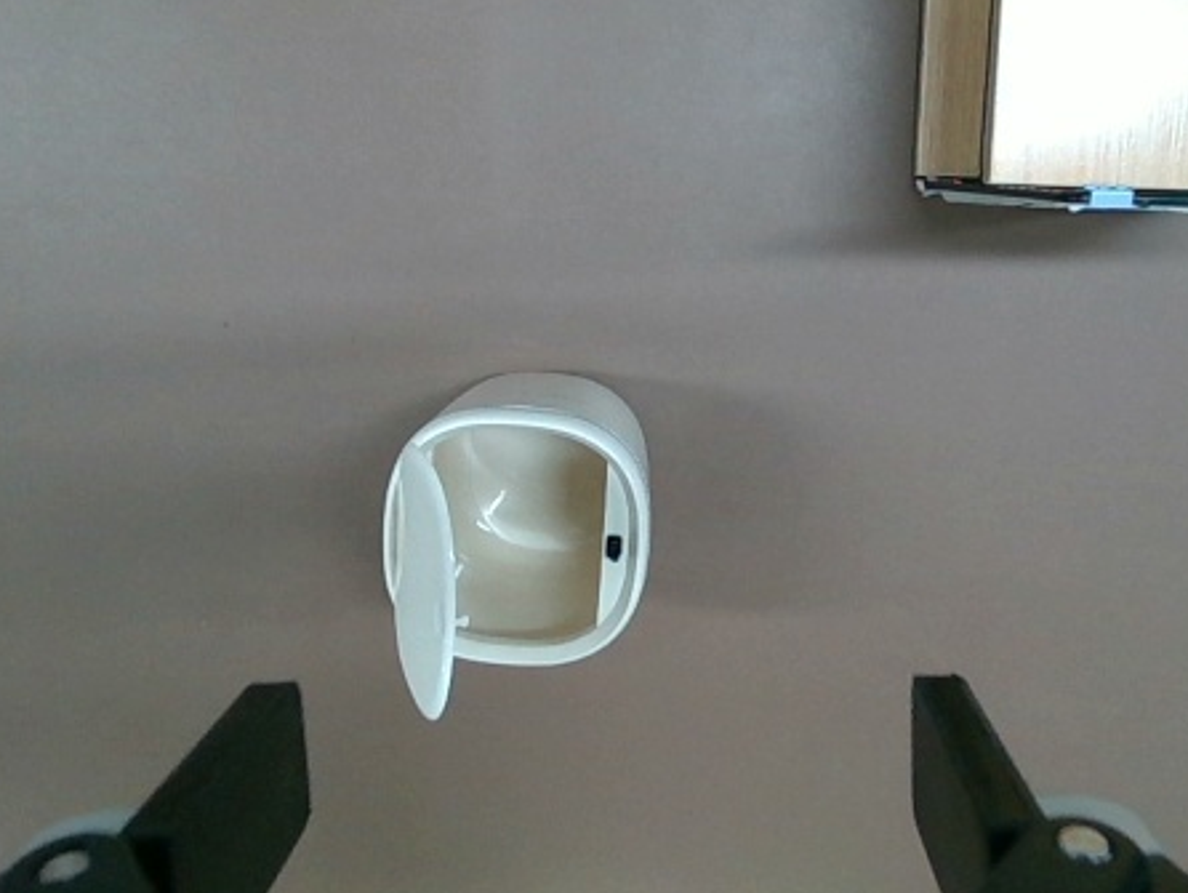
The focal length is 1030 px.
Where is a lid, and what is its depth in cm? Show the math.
Location: (419, 521)
Opposite edges: (412, 446), (436, 717)
Apparent span = √((436 − 412)² + (717 − 446)²) = 272 px
Actual span ≈ 13.2 cm
Depth = focal length × actual span ÷ apparent span = 1030 × 13.2 ÷ 272 = 50.0 cm
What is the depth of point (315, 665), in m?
0.669
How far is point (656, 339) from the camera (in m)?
0.639
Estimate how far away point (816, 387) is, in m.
0.643
